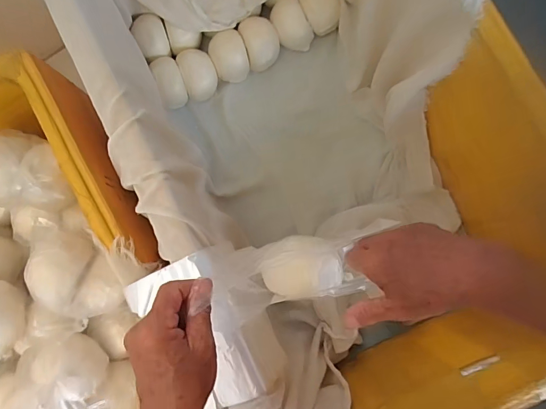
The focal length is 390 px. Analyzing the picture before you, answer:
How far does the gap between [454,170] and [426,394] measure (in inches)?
13.79

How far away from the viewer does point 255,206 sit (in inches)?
27.99

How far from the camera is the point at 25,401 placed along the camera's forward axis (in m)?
0.423

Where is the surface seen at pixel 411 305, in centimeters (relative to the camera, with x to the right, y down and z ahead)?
(10.5, 7.8, 31.2)

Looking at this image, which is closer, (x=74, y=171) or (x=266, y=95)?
(x=74, y=171)

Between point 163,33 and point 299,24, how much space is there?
237 mm

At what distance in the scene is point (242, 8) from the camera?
673 mm

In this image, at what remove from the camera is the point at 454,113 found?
0.592m

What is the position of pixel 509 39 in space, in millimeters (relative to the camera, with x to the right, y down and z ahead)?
(260, -183, 459)

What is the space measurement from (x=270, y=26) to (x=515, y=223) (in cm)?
49.7

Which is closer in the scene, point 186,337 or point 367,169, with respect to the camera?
point 186,337

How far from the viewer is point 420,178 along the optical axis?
66.3cm

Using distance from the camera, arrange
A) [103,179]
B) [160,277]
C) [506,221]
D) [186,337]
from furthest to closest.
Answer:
[506,221], [103,179], [160,277], [186,337]

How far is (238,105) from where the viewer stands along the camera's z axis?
2.377 ft

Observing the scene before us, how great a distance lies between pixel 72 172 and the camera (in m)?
0.451

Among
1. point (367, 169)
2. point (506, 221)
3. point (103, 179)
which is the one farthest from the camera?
point (367, 169)

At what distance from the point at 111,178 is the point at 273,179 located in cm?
30.4

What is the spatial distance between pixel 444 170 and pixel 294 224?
0.267 meters

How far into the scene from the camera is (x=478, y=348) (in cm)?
51.4

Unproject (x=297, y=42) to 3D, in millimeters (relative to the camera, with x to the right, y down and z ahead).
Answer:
(43, -290, 710)

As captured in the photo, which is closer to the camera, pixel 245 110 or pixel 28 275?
pixel 28 275

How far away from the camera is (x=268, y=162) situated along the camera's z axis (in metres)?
0.717

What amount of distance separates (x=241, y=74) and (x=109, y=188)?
0.343 meters
